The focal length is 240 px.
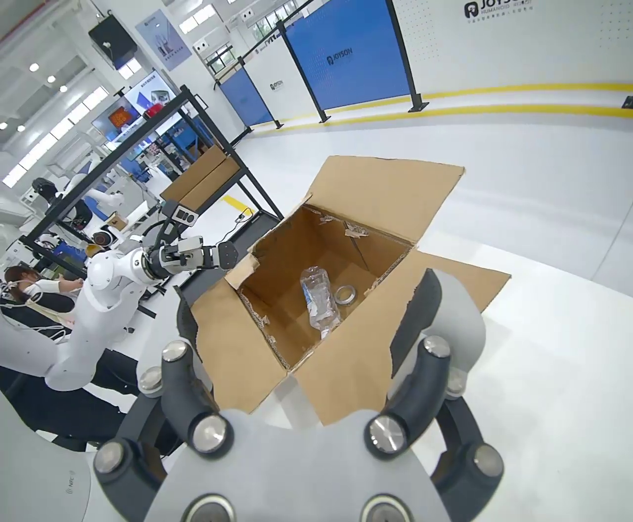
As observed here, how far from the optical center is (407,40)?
1.904m

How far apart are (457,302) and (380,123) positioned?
109.93 inches

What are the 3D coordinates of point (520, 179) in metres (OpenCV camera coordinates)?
(1.104, -0.411, 1.220)

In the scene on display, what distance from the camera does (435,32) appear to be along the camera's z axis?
1710 mm

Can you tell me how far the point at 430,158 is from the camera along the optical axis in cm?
169.0

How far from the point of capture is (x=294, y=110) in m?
3.575

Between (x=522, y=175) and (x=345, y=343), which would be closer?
(x=345, y=343)

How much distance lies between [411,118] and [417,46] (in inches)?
22.03

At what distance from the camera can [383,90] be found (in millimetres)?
2403

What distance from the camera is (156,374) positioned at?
75 mm

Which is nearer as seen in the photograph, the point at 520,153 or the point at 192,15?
the point at 520,153

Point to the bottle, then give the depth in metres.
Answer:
(318, 298), 0.483 metres

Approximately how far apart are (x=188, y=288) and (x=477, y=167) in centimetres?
182.7

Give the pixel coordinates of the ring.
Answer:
(345,294)

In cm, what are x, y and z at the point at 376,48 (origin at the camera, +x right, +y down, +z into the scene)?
(58.2, -192.9, 211.8)

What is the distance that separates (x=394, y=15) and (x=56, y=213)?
2.595 m

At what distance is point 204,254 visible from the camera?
458 mm

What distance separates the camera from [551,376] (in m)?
0.281

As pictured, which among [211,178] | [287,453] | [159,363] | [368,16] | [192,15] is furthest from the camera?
[192,15]
